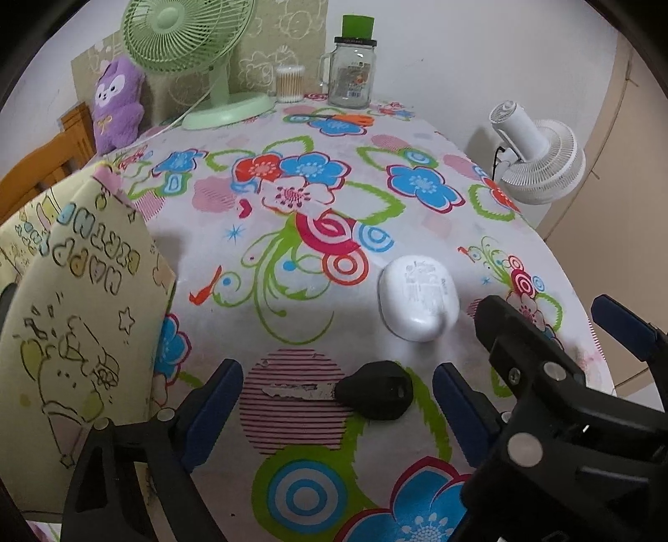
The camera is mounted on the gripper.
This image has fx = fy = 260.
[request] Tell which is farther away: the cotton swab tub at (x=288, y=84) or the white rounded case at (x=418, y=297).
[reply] Looks like the cotton swab tub.
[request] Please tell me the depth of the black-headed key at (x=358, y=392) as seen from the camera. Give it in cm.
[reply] It's about 11.5 centimeters away.
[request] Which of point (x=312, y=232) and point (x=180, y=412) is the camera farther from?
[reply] Point (x=312, y=232) is the more distant one.
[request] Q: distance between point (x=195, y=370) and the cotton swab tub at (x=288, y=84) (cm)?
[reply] Looks like 49.0 centimeters.
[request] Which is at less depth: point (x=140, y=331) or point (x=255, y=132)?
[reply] Point (x=140, y=331) is in front.
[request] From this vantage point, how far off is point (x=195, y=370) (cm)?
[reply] That's 12.1 centimeters.
